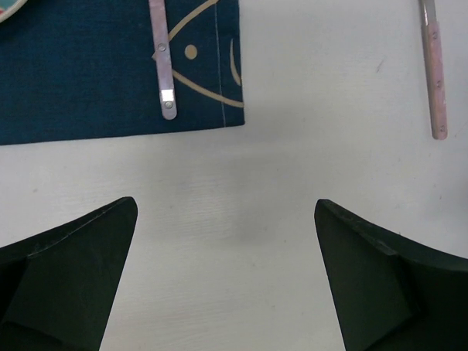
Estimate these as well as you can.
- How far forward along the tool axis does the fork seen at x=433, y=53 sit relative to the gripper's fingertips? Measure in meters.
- 0.193 m.
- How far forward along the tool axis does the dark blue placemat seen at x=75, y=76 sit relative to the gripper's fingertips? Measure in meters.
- 0.126 m.
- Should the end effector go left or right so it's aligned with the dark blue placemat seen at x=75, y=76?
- Left.
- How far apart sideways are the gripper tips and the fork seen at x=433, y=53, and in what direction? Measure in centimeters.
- 19.7 cm right.
